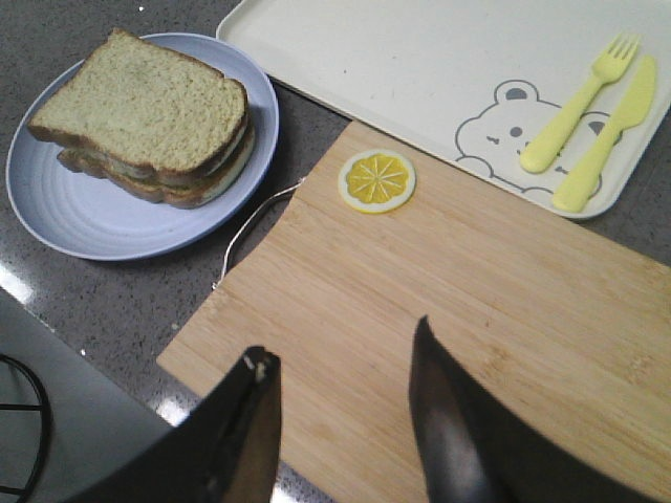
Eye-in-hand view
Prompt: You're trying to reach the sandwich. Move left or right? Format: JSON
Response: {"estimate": "left"}

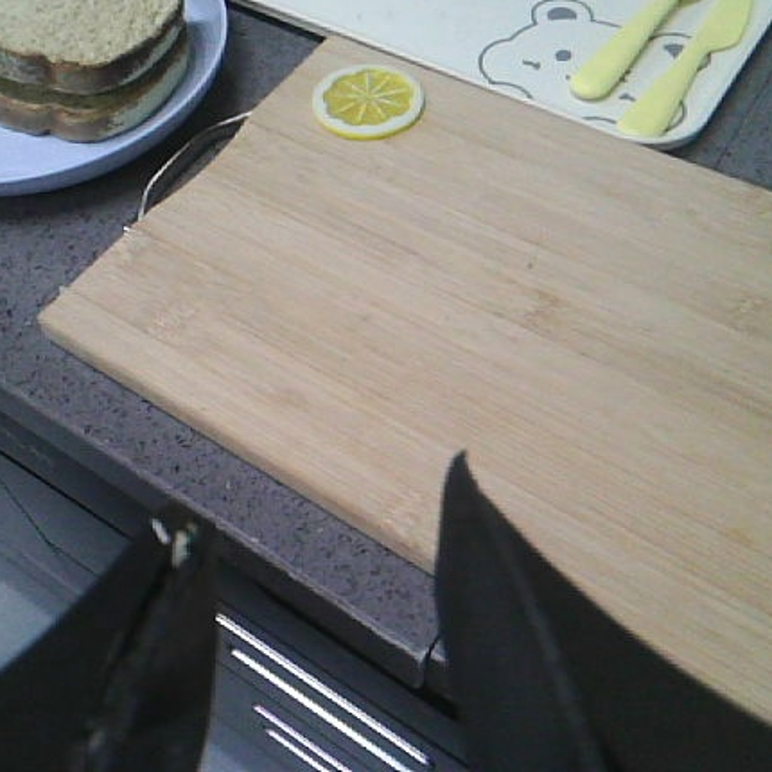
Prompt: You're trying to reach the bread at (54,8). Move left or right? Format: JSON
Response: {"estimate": "left"}

